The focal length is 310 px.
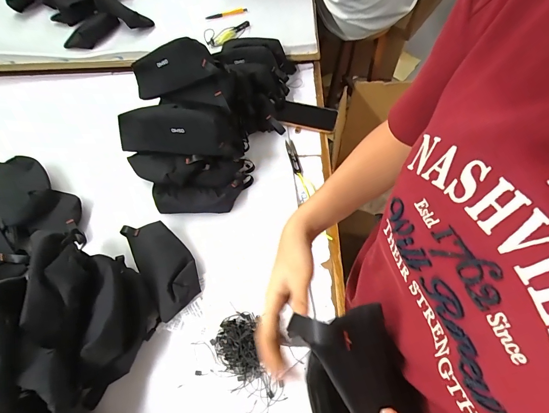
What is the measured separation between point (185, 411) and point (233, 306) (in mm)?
172

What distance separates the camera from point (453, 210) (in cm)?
20.2

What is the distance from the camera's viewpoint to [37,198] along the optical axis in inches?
24.74

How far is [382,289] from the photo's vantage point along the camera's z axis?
31.4cm

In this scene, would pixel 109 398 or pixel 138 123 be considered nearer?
pixel 109 398

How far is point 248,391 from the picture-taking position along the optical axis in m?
0.490

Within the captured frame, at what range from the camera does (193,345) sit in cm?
53.4

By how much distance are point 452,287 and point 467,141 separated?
94 millimetres

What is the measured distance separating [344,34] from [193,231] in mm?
933

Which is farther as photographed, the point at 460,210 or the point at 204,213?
the point at 204,213

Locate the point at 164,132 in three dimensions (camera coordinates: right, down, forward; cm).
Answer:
(-21.7, -14.5, 60.9)

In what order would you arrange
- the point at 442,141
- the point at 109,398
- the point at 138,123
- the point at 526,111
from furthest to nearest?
the point at 138,123 → the point at 109,398 → the point at 442,141 → the point at 526,111

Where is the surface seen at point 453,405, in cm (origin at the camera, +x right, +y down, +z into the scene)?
(12.1, 13.5, 21.0)

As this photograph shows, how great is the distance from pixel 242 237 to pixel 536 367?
1.725 ft

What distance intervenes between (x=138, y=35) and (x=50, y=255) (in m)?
0.688

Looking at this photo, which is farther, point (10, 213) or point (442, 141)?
point (10, 213)

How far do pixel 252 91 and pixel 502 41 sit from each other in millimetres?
601

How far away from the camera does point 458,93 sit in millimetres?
222

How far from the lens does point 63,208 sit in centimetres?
65.6

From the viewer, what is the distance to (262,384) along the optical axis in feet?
1.617

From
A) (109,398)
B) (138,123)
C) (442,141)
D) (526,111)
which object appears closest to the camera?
(526,111)

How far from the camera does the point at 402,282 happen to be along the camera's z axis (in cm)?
27.2

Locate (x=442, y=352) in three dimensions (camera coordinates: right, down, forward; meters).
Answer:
(0.120, 0.104, 0.221)
